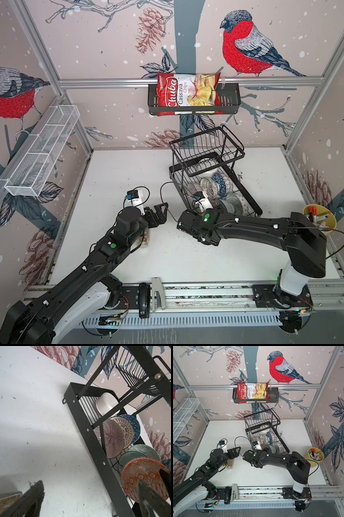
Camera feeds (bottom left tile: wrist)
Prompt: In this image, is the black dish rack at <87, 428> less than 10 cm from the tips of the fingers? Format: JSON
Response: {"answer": false}

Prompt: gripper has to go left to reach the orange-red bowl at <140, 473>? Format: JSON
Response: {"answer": false}

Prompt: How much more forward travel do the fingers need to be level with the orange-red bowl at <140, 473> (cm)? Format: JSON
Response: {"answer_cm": 12.5}

